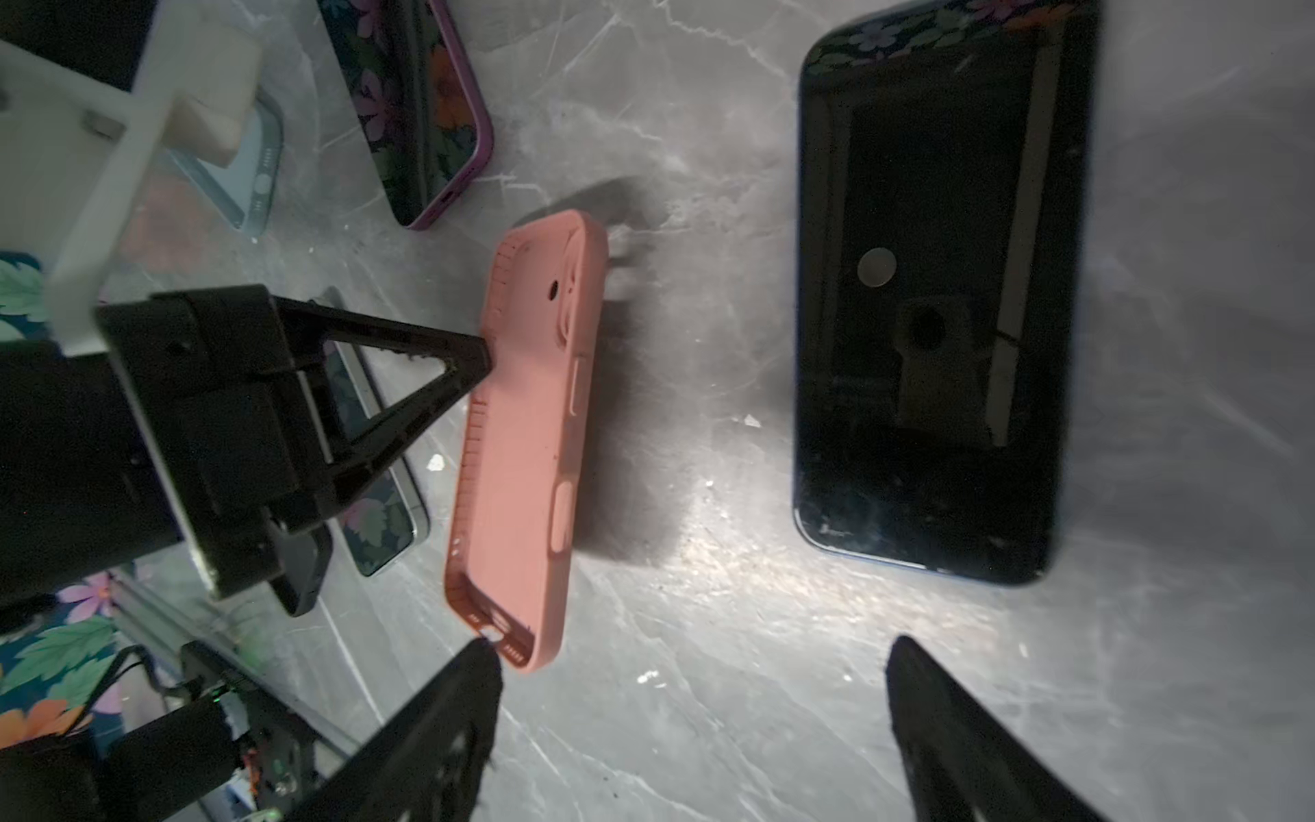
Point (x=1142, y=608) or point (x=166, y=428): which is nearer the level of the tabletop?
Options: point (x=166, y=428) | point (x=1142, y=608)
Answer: point (x=1142, y=608)
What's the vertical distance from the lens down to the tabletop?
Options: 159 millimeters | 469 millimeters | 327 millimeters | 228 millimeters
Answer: 159 millimeters
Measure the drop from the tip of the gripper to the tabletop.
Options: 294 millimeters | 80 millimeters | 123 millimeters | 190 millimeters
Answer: 80 millimeters
